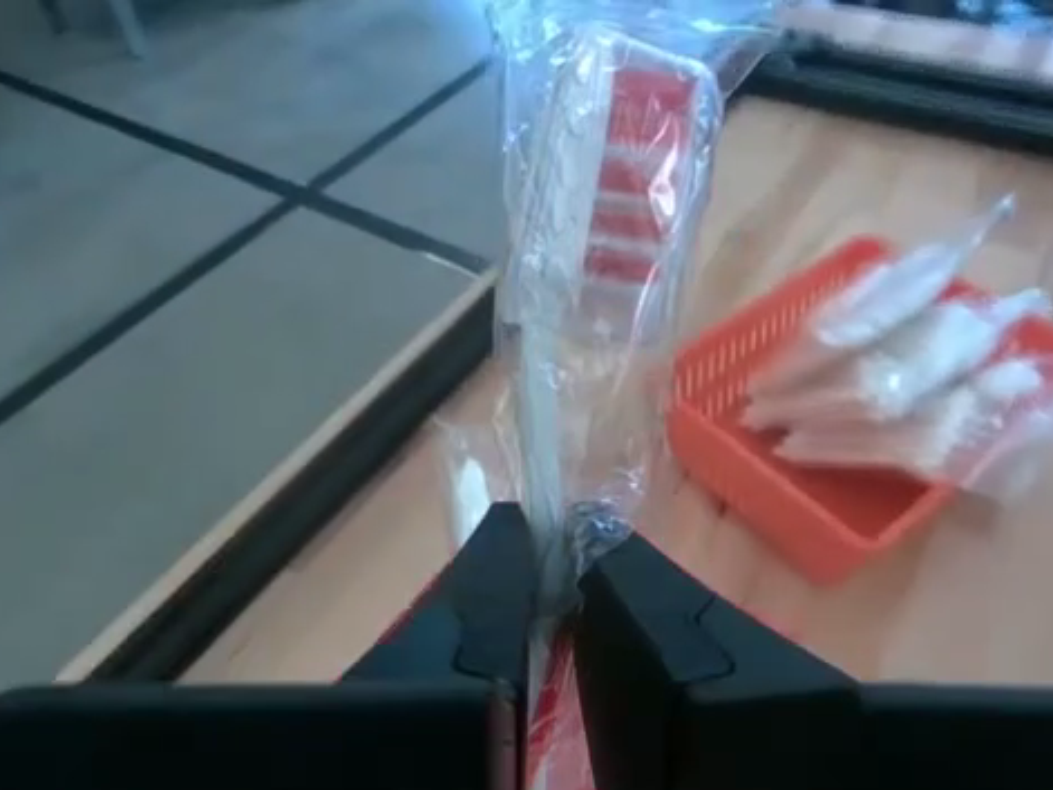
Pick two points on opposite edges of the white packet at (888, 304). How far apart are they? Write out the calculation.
Actual size ~ 2.6 cm
Endpoints: (868, 271), (901, 324)
Apparent size = sqrt((901 - 868)**2 + (324 - 271)**2) = 62 px
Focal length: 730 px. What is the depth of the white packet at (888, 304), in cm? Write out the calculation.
Distance = focal length * actual size / apparent size = 730 * 2.6 / 62 = 30.6 cm
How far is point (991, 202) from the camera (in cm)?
46.4
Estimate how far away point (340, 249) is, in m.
2.015
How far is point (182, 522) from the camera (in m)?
1.460
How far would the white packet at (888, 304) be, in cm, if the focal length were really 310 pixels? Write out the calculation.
Distance = focal length * actual size / apparent size = 310 * 2.6 / 62 = 13.0 cm
